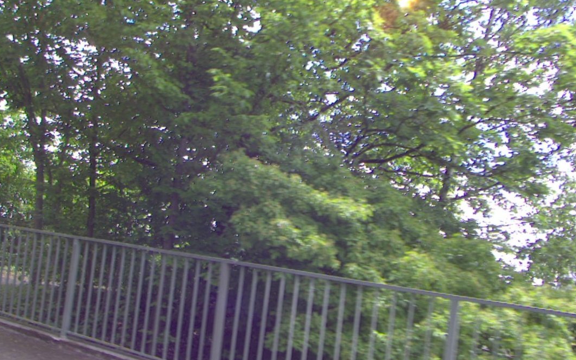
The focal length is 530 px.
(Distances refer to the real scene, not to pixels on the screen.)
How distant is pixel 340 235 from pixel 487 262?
1658mm

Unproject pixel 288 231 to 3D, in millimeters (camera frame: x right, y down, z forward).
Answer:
(7, 467, 4941)

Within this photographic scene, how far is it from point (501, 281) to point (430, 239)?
1.05m

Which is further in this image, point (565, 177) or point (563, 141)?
point (565, 177)

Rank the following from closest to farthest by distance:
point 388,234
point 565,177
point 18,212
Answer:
point 388,234 < point 565,177 < point 18,212

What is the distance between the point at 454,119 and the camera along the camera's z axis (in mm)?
6046

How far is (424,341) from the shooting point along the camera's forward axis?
4.81m

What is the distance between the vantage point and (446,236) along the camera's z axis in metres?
6.97

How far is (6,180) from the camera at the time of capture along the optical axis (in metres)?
14.4

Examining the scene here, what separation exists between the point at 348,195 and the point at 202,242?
8.80 feet

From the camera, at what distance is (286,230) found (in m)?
4.94

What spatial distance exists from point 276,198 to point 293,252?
1.93 ft

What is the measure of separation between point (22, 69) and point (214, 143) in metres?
2.88

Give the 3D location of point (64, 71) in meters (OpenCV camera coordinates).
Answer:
(-2.87, -1.34, 6.84)

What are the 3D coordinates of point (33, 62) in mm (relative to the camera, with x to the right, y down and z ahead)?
(-3006, -1329, 6272)

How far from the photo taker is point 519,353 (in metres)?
5.19

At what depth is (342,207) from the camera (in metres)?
5.04

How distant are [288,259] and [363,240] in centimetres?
86

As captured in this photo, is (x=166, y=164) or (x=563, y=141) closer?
(x=166, y=164)

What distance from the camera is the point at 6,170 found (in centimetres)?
1317

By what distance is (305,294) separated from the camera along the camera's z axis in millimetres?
5083

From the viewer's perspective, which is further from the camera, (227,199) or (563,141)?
(563,141)

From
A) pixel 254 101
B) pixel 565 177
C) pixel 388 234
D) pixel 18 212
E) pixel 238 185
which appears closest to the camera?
pixel 238 185
